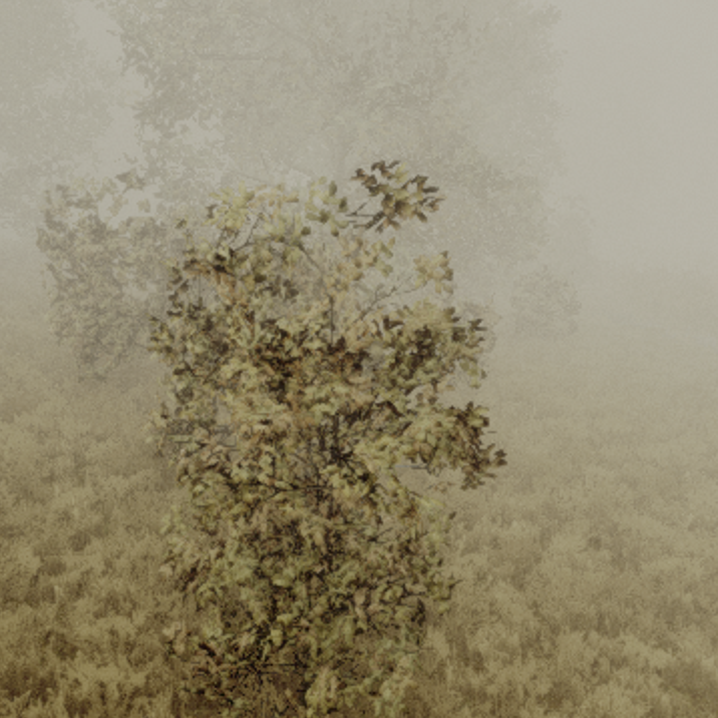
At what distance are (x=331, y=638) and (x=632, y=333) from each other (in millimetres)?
20032

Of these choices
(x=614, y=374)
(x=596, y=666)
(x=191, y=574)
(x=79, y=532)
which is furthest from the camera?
(x=614, y=374)

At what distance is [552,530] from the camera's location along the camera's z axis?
8942mm

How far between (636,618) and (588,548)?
7.39 ft

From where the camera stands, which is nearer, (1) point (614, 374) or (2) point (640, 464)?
(2) point (640, 464)

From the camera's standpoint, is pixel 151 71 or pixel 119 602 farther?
pixel 151 71

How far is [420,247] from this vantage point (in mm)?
16810

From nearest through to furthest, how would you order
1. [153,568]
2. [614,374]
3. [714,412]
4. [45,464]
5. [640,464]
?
[153,568]
[45,464]
[640,464]
[714,412]
[614,374]

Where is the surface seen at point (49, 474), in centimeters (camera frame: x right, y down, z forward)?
(-421, 157, 850)

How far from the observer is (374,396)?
4071 millimetres

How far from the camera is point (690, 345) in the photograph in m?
21.3

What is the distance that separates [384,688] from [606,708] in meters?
2.69

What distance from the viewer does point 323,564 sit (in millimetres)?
4198

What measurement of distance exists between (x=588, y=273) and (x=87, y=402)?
27.3 metres

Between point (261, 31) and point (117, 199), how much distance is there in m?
9.43

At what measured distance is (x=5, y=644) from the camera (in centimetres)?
534

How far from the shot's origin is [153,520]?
7.73m

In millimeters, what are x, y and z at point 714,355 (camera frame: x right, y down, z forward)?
(10752, -68, 19962)

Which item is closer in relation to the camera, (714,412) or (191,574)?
(191,574)

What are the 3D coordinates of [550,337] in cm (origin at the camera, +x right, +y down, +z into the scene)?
(598, -64, 2044)

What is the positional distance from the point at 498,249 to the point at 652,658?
1643cm
